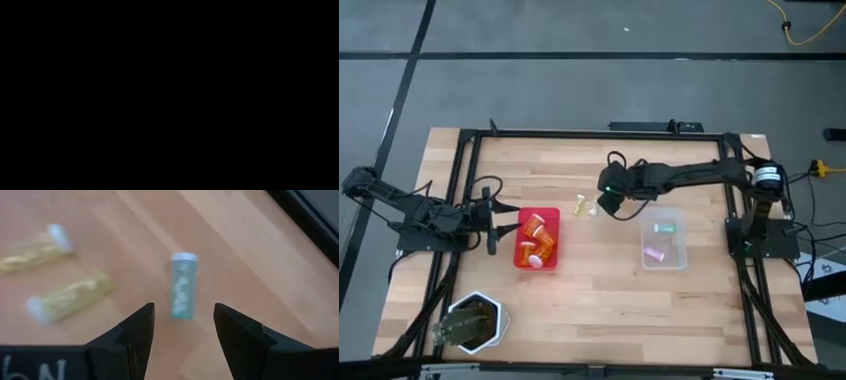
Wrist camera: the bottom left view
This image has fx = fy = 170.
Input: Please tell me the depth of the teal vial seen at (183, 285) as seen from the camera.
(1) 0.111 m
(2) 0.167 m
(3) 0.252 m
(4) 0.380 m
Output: 2
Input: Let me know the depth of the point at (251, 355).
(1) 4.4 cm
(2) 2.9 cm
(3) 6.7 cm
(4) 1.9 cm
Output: 3
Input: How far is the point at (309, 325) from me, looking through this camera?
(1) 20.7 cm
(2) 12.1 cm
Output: 1
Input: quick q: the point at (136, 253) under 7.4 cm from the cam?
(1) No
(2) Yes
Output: 1
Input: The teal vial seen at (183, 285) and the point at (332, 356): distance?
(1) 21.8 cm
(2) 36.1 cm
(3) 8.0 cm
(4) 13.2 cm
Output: 4
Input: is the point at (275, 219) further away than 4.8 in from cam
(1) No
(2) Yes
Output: 2
